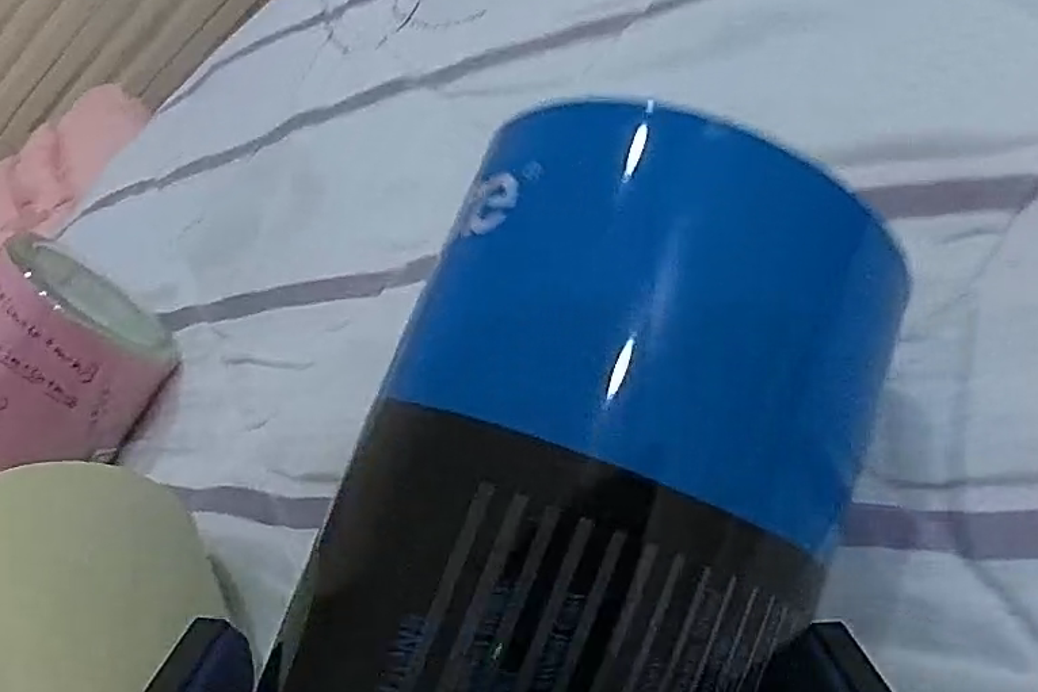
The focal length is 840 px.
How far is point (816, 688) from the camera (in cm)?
9.7
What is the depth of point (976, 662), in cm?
10.0
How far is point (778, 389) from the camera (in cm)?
8.8
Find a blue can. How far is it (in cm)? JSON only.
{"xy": [584, 519], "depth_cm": 8.4}
